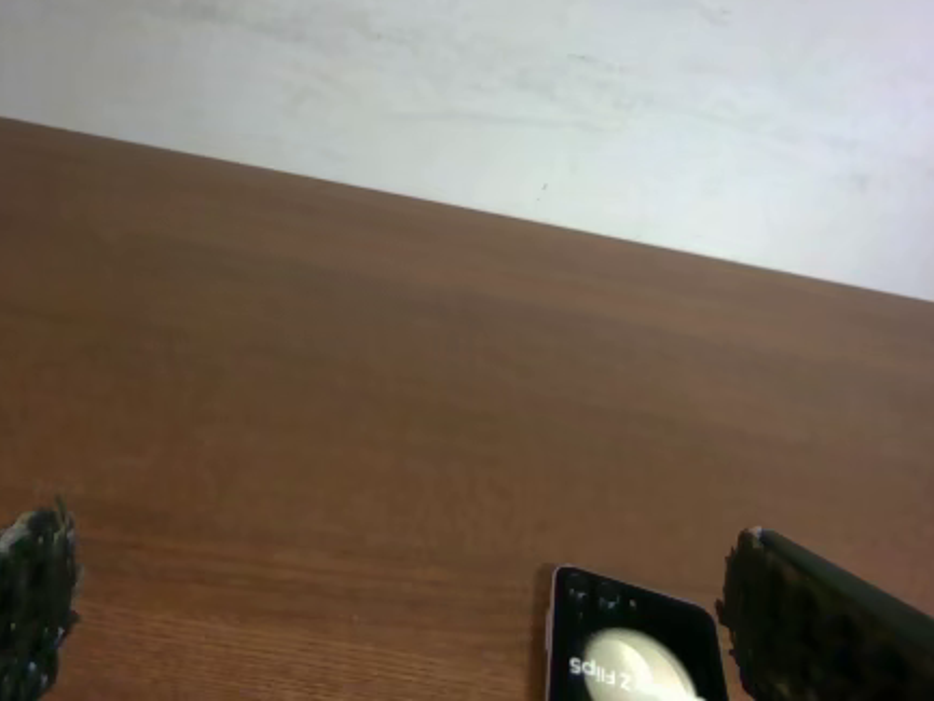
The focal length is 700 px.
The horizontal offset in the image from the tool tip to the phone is 90 mm right.
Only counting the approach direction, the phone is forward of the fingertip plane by 128 mm.
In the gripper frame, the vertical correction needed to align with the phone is 173 mm down.
